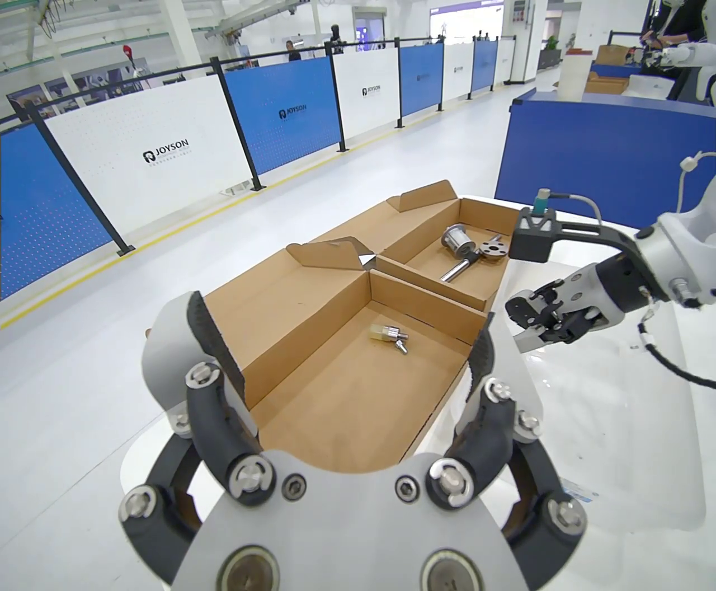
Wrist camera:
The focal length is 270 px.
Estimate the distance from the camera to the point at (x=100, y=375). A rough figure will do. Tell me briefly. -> 129 cm or so.
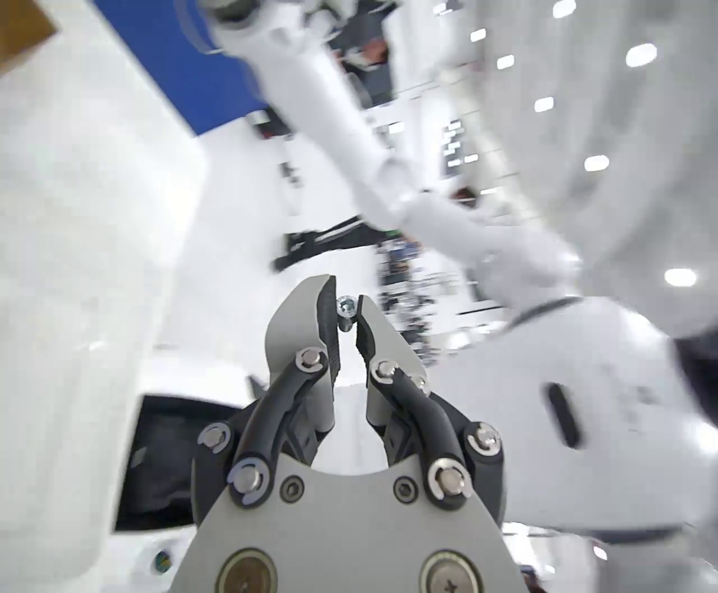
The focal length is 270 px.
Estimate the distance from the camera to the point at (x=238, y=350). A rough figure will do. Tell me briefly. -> 151 cm or so.
